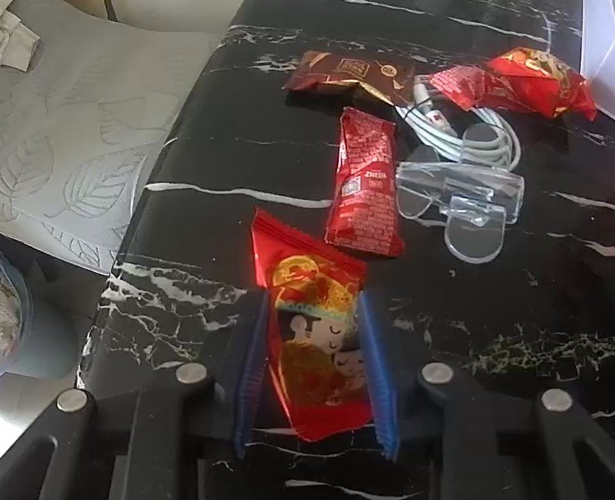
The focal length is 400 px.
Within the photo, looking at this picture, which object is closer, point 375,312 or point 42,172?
point 375,312

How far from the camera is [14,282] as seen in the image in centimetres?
64.2

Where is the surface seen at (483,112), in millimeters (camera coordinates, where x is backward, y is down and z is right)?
(-202, -75, 100)

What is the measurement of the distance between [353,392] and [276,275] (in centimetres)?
4.5

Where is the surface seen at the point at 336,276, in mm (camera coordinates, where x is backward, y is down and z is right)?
(-129, 9, 9)

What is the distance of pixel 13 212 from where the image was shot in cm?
49.3

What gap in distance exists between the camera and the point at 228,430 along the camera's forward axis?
0.072 meters

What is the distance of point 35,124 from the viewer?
1.756ft

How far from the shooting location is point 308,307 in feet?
0.406

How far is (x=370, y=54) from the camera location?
230mm

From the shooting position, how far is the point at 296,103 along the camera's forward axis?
0.694 feet

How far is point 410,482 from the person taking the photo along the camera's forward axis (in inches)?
5.25

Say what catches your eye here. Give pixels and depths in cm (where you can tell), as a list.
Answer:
- coiled white cable (465, 134)
- narrow red sachet (366, 183): 17.4 cm
- brown snack packet (348, 73): 20.1 cm
- red wrapped snack (530, 83): 18.7 cm

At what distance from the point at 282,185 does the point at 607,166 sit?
0.201 m

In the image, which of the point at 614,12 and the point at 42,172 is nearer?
the point at 614,12

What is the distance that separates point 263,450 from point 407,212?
0.120 metres

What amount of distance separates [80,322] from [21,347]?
0.854ft

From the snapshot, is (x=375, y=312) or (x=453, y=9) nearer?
(x=375, y=312)
